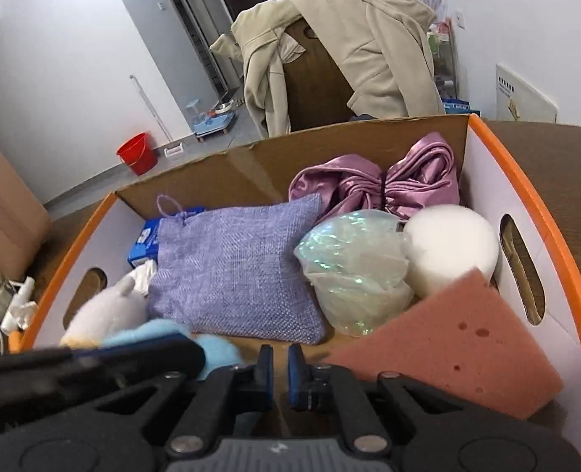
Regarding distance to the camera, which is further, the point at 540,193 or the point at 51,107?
the point at 51,107

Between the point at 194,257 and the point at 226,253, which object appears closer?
the point at 226,253

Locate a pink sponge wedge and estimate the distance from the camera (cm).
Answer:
[455, 353], 10.1 cm

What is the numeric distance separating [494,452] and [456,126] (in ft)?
0.690

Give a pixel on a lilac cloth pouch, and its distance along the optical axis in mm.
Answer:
(233, 269), 186 mm

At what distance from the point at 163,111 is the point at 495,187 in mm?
2777

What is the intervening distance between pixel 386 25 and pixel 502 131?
1.721 feet

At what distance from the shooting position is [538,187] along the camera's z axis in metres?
0.211

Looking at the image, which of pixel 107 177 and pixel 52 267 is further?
pixel 107 177

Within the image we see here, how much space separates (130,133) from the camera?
2.560 metres

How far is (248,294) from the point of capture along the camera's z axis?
177 millimetres

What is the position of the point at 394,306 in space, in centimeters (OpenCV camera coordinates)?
(5.2, 3.4, 14.7)

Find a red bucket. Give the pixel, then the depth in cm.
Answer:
(137, 152), 249.0 cm

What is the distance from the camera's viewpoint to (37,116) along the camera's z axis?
2.315 metres

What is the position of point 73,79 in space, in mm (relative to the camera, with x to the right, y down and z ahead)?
(-1935, -1531, 2083)

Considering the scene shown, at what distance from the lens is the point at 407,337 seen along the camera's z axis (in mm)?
106

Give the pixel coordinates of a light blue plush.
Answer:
(145, 333)

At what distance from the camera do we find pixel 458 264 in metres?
0.151

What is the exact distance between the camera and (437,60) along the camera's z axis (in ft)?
4.393

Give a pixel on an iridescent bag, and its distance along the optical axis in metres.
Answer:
[355, 269], 0.148 metres

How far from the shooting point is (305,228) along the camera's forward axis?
17.8 centimetres

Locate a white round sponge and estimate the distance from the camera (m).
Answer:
(451, 249), 0.157 m

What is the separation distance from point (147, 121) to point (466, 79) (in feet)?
8.116
